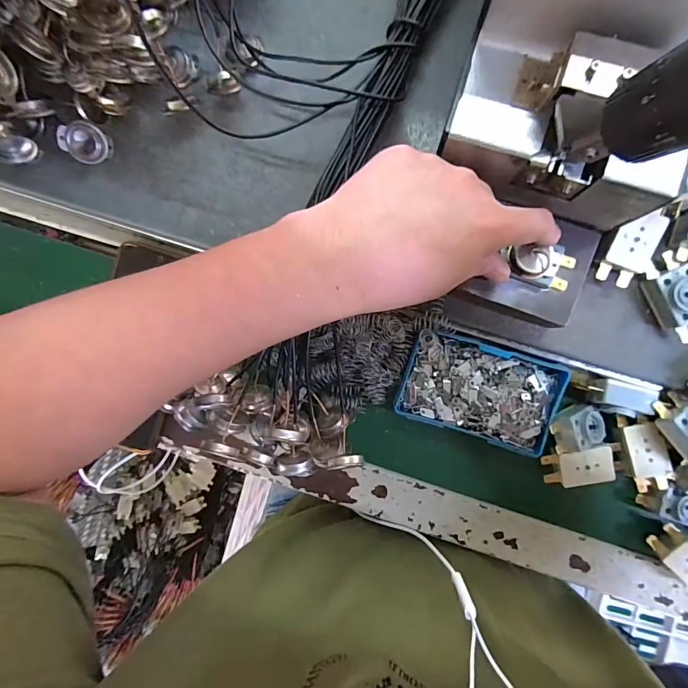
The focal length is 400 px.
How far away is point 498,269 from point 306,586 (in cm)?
25.3

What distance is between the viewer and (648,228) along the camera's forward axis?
10.35 inches

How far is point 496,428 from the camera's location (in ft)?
0.995

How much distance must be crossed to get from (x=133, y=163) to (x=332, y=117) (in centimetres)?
15.7

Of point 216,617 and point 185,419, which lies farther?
point 185,419

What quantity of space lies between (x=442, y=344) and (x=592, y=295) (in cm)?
11.0

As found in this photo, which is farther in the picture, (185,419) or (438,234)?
(185,419)

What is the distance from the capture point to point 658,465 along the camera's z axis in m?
0.295

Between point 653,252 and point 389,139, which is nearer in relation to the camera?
point 653,252

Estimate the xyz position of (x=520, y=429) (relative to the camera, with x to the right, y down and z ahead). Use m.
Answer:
(0.132, 0.064, 0.301)

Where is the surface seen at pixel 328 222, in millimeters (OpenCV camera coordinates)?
(-7, -56, 187)

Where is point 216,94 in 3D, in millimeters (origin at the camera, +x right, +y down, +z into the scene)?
(-94, -183, 297)

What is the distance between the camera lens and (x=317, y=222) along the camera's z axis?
18.7 centimetres

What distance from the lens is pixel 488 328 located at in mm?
296

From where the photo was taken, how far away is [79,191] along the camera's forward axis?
322 millimetres

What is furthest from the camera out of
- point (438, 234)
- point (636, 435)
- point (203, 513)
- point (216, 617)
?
point (203, 513)

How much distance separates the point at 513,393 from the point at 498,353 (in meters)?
0.032

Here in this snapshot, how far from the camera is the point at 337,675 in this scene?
21.9 cm

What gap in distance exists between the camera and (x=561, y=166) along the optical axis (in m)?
0.219

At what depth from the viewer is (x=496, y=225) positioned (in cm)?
20.0

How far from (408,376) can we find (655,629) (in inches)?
21.03

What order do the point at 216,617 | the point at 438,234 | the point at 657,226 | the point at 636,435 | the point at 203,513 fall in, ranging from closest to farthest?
the point at 438,234
the point at 216,617
the point at 657,226
the point at 636,435
the point at 203,513

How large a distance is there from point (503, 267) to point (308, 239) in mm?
135
